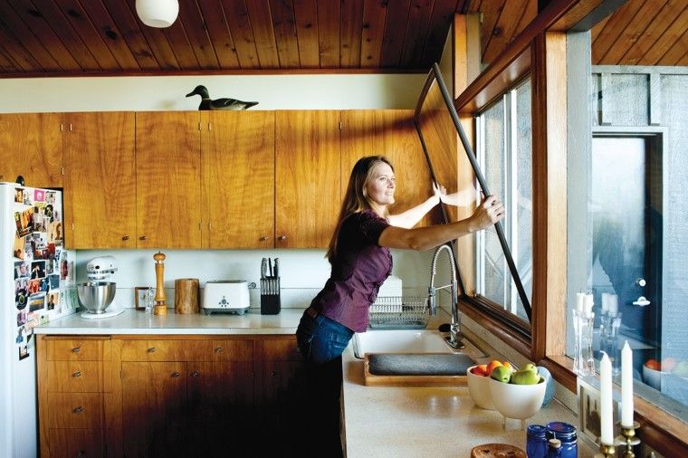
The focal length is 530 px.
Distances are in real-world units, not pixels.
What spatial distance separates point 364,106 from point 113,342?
212 cm

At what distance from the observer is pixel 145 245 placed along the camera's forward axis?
10.8 ft

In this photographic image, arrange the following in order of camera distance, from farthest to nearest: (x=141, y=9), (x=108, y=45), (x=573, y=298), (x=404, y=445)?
(x=108, y=45) → (x=141, y=9) → (x=573, y=298) → (x=404, y=445)

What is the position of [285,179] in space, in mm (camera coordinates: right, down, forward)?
(-355, -300, 3254)

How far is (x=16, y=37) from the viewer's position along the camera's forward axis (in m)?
3.30

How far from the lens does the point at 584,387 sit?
1.30 metres

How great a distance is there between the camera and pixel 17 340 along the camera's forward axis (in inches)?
113

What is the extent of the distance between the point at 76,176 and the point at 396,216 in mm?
1989

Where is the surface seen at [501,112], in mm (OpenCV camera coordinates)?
(767, -568, 2611)

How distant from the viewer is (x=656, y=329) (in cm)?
176

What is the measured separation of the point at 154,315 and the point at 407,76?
2.26 metres

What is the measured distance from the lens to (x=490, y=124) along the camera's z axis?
111 inches

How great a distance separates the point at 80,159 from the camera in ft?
10.8

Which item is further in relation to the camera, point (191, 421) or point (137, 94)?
point (137, 94)

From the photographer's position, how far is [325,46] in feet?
11.1

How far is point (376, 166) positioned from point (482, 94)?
0.71 meters

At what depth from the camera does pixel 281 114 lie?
326cm

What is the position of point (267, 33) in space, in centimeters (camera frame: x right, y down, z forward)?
(-47, -119, 326)

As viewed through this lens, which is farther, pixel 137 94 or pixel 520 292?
pixel 137 94

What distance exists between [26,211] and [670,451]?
3.10m

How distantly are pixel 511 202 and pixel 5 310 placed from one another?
262cm

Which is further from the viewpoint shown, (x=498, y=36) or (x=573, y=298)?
(x=498, y=36)

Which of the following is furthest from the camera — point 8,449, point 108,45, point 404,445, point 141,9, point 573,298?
point 108,45
